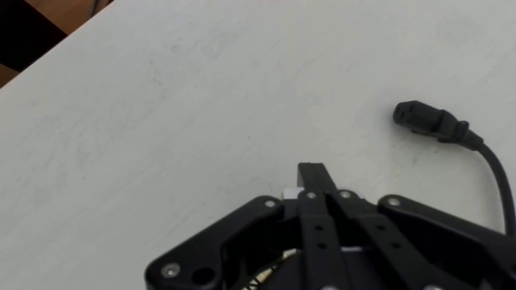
Q: Could you tell me how long the black plug seen at <430, 122> is in the real world, in mm? Format: JSON
A: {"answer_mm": 61}
Q: Planning a pinch grasp: is the black plug seen at <430, 122> narrower than the 7 mm finger gap? Format: JSON
A: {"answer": false}
